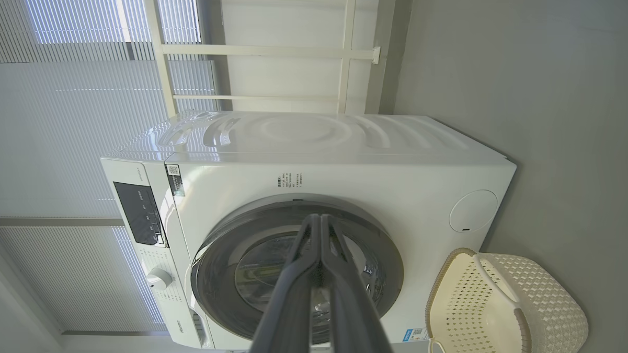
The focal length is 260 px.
Is the surface at column 379, row 225 nearer the camera than the surface at column 125, row 74, or is it the reverse?
That's the surface at column 379, row 225.
how far away is the surface at column 577, row 327 from the camera in this shot
Roughly is fine.
Approximately 34 cm.
For the surface at column 126, row 199 and the surface at column 168, row 310, which is farther from the camera?
The farther one is the surface at column 168, row 310.
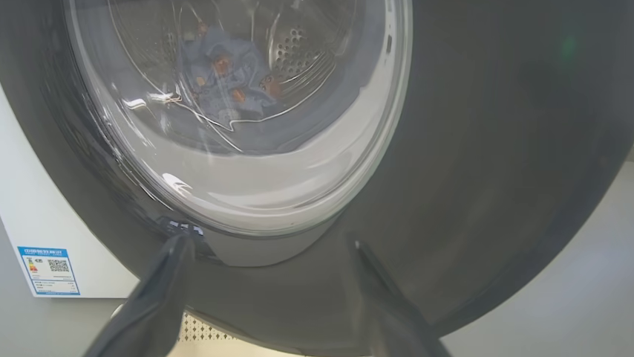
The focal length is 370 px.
Is the surface at column 605, row 240 nearer the camera than the surface at column 36, row 29, or is it the reverse?
That's the surface at column 36, row 29.
how far away is the surface at column 515, row 351 from the camera in this shot
Roughly is fine.
Approximately 66 cm.
For the surface at column 3, row 27 and the surface at column 548, row 291, which is farther from the camera?
The farther one is the surface at column 548, row 291.
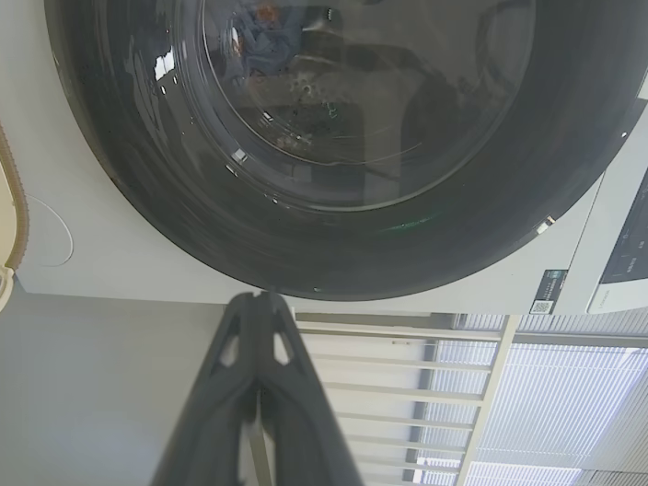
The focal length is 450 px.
Is the surface at column 409, row 236 nearer the camera than the surface at column 549, row 141, or is it the reverse?
That's the surface at column 549, row 141.
how far away is the surface at column 109, row 55 from the camera in this shot
Roughly is fine.
Approximately 34 cm.
For the surface at column 587, row 99 and the surface at column 258, row 242, which is farther from the camera?
The farther one is the surface at column 258, row 242.
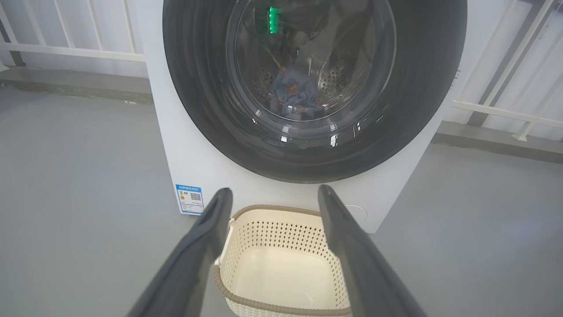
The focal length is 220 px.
Is the surface at column 116, row 271 nearer the camera than the surface at column 223, row 85, or is it the reverse?
That's the surface at column 223, row 85.
how far away is the surface at column 128, row 106 from the camera in this shot
Roughly is fine.
Approximately 113 cm.
For the surface at column 235, row 174 and the surface at column 492, row 43, which is farther from the camera?
The farther one is the surface at column 492, row 43.
